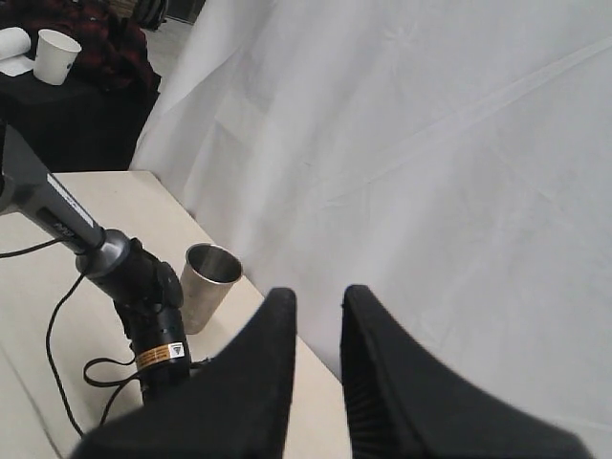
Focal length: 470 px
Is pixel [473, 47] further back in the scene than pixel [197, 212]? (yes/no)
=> No
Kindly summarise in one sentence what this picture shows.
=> The picture shows a tilted view from a gripper over a light tabletop bearing a metallic cup and a dark device with cables, set against a large pale sheet.
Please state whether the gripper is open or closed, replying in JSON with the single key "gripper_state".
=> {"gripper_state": "open"}
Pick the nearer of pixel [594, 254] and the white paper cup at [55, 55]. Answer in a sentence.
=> Looking at pixel [594, 254] and the white paper cup at [55, 55], what sits nearer the lens is pixel [594, 254].
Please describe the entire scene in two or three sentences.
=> A light-coloured tabletop holds a metallic cup beside a dark, cylindrical device with cables attached, and a pale, wrinkled sheet hangs behind it. In the upper left, a white cup and a white roll rest on a dark surface near a red and black plaid fabric. Two dark, blurred gripper fingers extend into view from the bottom edge.
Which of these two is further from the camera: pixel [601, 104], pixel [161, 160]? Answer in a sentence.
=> Out of pixel [601, 104] and pixel [161, 160], the one further from the camera is pixel [161, 160].
